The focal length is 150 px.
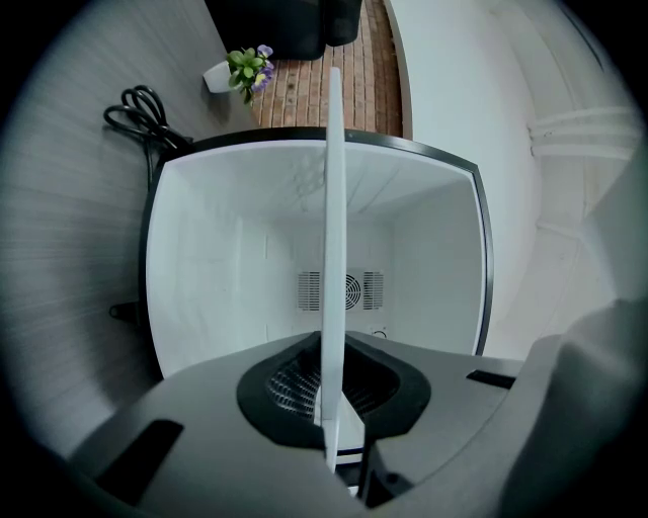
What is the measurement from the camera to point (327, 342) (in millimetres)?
78

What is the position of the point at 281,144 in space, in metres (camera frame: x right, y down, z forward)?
(-0.044, -0.118, 0.133)

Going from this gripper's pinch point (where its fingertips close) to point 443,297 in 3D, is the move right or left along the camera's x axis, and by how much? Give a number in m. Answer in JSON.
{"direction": "right", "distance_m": 0.174}

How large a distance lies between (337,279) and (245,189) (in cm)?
21.7

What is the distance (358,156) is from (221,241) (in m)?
0.281

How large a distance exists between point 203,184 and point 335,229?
0.224 m

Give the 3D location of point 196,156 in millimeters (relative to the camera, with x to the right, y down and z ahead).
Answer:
(-149, -119, 127)

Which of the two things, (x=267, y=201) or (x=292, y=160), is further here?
(x=267, y=201)

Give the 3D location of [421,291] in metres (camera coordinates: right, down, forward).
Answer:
(0.176, 0.062, 0.248)

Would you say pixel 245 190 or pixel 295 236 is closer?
pixel 245 190

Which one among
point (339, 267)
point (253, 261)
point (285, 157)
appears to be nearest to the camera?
point (339, 267)

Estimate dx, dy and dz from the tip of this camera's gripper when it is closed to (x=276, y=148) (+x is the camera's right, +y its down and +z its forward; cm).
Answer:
(-5.8, -16.8, 2.5)

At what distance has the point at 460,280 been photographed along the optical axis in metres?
0.169

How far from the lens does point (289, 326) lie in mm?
324

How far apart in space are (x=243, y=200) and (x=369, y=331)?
383 mm

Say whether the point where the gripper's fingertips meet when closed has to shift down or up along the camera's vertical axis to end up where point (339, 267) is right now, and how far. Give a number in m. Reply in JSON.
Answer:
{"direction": "up", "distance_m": 0.048}

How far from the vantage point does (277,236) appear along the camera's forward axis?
0.331 m

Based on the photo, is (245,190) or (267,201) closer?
(245,190)

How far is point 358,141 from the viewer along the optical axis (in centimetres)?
13.6

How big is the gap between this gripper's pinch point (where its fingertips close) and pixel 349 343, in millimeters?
25

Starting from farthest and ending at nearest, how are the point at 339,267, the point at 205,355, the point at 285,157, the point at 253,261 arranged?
the point at 253,261 → the point at 205,355 → the point at 285,157 → the point at 339,267

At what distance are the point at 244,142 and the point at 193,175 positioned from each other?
0.090 m

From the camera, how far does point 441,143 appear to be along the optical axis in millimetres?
546

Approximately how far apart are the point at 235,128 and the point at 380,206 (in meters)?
0.452

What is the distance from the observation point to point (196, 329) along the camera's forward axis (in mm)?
189

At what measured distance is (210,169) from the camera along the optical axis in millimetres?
150

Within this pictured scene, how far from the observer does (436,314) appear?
0.205 metres
